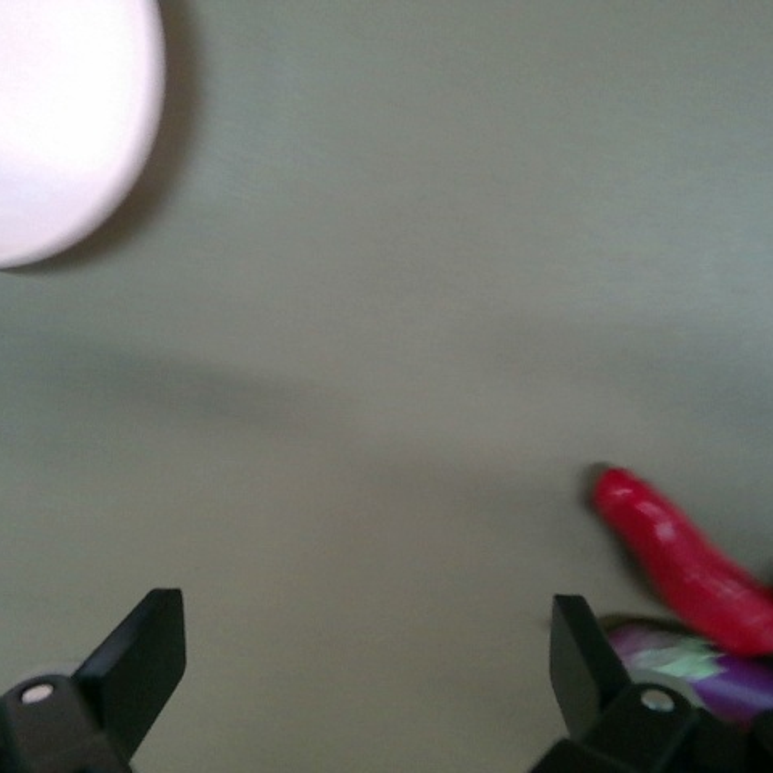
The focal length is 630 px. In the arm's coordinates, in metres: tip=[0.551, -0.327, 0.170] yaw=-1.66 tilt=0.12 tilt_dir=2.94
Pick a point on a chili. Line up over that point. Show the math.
Chili: pixel (686, 561)
Spot straight below the gripper: (392, 441)
Offset right in the image: about 0.153 m
Offset up in the image: about -0.061 m
Image right, in the arm's axes = (cos(yaw), sin(yaw)) = (cos(-1.66), sin(-1.66)) = (-0.089, -0.996)
Image up, in the arm's axes = (-sin(yaw), cos(yaw)) = (0.996, -0.089)
Move = offset right * image right + offset up * image up = 0.153 * (-0.089, -0.996) + (-0.061) * (0.996, -0.089) = (-0.074, -0.147) m
Target = tip + move = (0.551, -0.327) + (-0.074, -0.147) = (0.477, -0.474) m
Distance to move = sqrt((-0.074)^2 + (-0.147)^2) = 0.165 m
Lined up before the move (within 0.02 m)? 0.165 >= 0.02, so no
